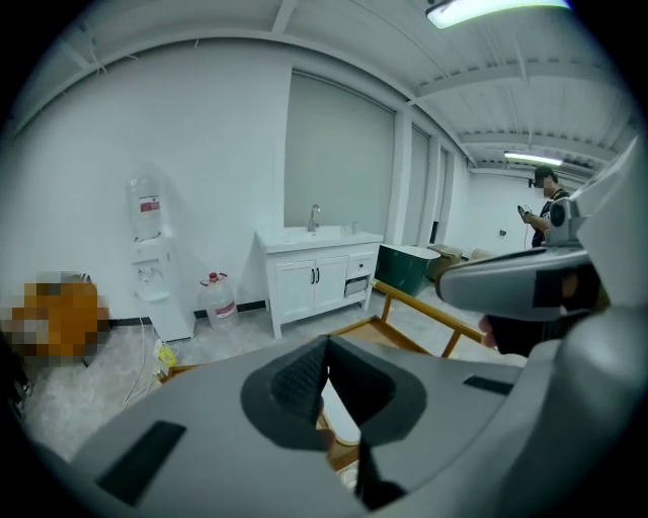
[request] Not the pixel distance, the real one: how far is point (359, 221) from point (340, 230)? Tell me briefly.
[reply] Close to 0.48 meters.
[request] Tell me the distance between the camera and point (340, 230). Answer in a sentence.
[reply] It's about 1.55 meters away.
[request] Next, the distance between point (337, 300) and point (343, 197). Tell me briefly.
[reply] Roughly 1.14 meters in a straight line.
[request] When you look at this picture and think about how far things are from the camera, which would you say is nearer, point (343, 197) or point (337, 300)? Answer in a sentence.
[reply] Point (337, 300) is nearer the lens.
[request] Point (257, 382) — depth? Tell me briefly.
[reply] 0.05 meters from the camera.
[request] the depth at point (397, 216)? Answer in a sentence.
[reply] It's about 2.05 meters away.
